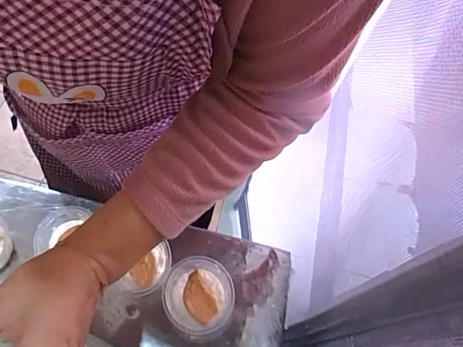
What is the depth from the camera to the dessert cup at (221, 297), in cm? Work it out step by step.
Edge pixels: (198, 256), (198, 341)
Real size across the line of sight ~ 9.4 cm
Size in pixels = 341 - 256 = 85 px
Focal length ~ 390 px
Distance = focal length * real size / size in pixels = 390 * 9.4 / 85 = 43.1 cm
